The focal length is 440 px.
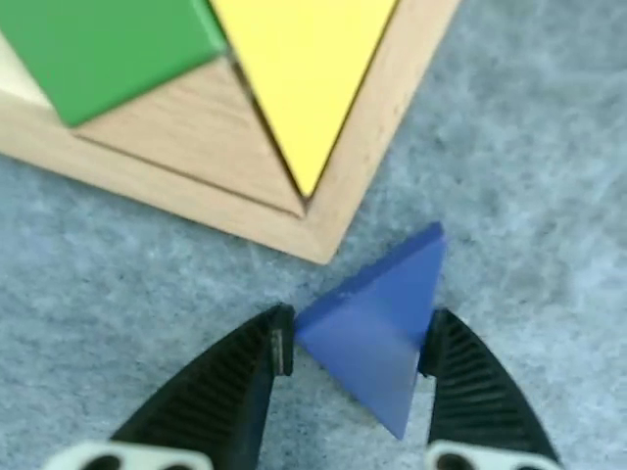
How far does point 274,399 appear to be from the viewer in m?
0.134

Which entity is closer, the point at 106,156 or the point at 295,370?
the point at 106,156

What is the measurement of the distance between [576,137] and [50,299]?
134 mm

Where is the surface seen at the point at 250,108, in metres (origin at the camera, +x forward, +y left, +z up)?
(0.084, 0.014, 0.024)

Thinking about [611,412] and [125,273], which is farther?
[611,412]

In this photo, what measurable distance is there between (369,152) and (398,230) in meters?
0.025

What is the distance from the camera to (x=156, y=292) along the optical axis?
4.57 inches

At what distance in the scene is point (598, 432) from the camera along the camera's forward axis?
0.141 m

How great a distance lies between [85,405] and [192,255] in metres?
0.069

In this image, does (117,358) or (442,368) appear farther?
(117,358)

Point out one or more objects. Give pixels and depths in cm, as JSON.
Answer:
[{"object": "yellow triangle", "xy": [305, 69], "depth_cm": 8.0}, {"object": "green square", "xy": [109, 44], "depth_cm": 7.8}, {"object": "dark blue triangle", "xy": [377, 324], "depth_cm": 10.5}, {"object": "tray", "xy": [364, 187], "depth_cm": 9.3}]

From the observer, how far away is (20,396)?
0.445ft

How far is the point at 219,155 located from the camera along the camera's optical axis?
8.9 cm

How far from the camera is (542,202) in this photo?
0.103 m

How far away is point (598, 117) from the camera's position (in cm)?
9.3

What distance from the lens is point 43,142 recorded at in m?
0.088

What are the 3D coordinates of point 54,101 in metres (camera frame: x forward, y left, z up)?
(0.083, 0.051, 0.025)

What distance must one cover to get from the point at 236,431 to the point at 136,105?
6.4 centimetres
